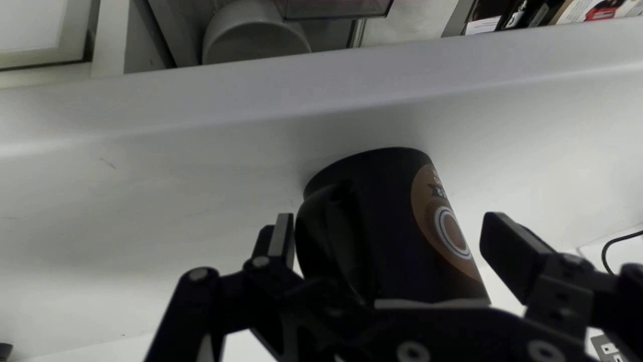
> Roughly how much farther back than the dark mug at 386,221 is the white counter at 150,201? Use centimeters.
approx. 2.6 cm
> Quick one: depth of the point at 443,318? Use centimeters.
approx. 8.3 cm
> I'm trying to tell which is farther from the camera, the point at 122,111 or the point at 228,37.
the point at 228,37
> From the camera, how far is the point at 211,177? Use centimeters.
approx. 18.6 cm
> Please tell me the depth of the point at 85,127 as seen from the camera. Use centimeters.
approx. 14.7 cm
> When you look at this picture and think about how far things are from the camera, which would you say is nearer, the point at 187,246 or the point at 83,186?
the point at 83,186
